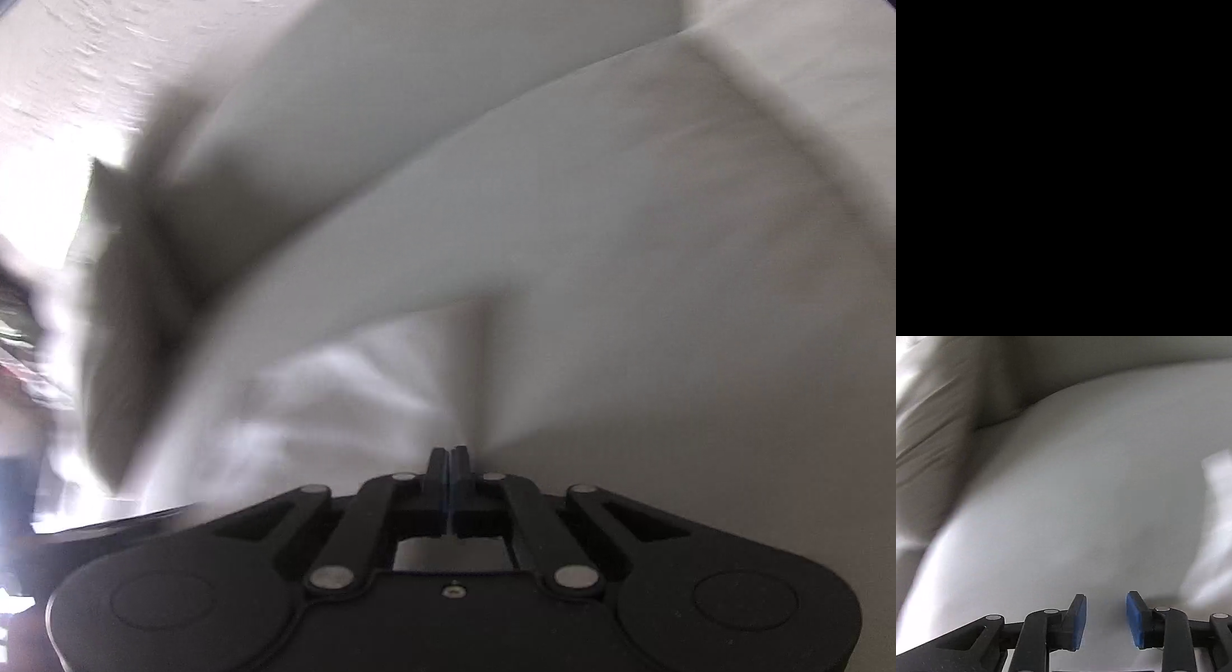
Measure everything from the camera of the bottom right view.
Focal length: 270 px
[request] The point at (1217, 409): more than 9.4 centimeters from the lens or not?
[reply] Yes
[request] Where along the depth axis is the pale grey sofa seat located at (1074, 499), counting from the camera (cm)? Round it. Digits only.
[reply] 19
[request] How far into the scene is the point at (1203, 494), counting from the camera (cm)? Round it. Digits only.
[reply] 14
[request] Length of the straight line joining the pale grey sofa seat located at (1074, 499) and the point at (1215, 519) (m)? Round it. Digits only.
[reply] 0.10
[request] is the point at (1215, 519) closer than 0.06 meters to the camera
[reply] No
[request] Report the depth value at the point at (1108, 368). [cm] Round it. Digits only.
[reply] 36
